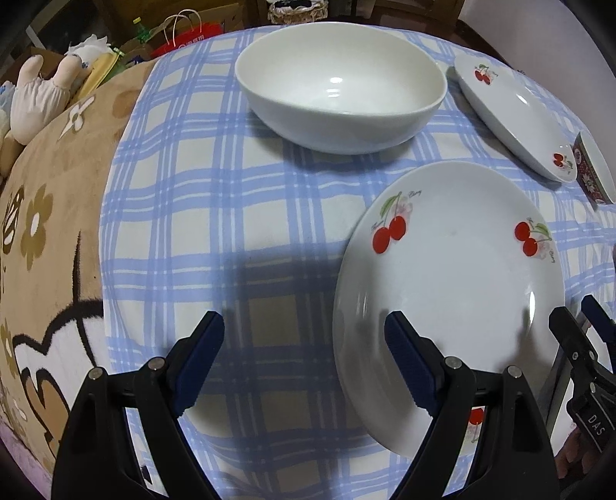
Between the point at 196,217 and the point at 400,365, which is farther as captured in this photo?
the point at 196,217

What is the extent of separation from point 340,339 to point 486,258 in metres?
0.117

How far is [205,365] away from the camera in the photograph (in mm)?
84

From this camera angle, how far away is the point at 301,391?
0.121 m

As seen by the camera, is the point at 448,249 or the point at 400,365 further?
the point at 448,249

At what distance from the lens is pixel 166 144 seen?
0.149 m

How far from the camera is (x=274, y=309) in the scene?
0.131 meters

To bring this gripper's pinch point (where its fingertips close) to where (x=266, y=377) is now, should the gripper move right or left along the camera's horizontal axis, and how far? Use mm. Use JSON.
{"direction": "left", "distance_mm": 23}

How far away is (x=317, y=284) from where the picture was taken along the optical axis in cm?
13.4

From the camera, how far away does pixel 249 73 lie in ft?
0.384

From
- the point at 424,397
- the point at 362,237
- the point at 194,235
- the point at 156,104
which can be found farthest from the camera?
the point at 156,104

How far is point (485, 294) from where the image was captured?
12.5 cm

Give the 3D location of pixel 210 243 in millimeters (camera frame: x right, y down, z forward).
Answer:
(-58, -4, 136)

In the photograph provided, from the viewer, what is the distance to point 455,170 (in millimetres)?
121

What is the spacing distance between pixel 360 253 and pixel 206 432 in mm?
146

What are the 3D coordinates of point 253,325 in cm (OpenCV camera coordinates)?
(-3.0, 4.3, 12.9)

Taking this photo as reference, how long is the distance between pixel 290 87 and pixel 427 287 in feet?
0.558

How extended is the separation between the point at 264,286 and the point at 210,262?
0.036 meters

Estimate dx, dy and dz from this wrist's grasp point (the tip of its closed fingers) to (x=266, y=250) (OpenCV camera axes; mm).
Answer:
(-23, -35, 7)

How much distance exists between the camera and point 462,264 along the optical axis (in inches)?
5.14

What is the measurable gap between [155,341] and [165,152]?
136 mm

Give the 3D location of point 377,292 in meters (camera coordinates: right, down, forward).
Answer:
(0.040, 0.023, 0.127)

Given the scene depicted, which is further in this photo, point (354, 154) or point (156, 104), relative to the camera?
point (156, 104)

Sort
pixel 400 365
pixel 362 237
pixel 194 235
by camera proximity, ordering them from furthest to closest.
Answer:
pixel 194 235
pixel 362 237
pixel 400 365

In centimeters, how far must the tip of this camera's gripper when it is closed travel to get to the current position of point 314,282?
1.8

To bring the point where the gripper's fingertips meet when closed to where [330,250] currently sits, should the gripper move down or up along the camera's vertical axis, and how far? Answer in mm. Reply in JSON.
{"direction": "up", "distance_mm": 35}

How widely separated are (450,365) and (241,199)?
140 millimetres
